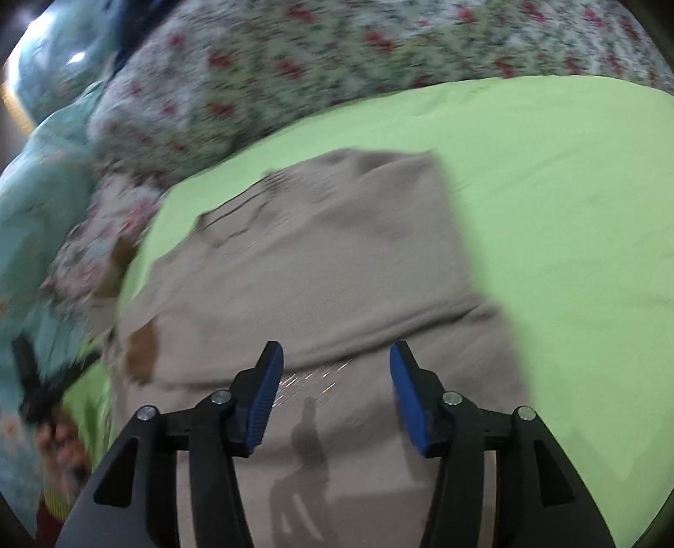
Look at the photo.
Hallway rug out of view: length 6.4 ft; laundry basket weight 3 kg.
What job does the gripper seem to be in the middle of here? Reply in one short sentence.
It seems to be folding a piece of clothing.
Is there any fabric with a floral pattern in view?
Yes, near the top.
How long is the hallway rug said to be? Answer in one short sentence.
The hallway rug is said to be 6.4 ft long.
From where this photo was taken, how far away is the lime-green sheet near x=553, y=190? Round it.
16 cm
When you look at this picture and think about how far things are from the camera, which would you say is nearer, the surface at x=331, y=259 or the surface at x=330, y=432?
The surface at x=330, y=432
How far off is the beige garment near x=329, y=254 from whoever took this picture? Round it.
23 cm
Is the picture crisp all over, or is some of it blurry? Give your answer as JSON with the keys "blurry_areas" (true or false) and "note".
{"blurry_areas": true, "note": "The background and much of the scene look soft and slightly blurred."}
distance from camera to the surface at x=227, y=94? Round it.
34 cm
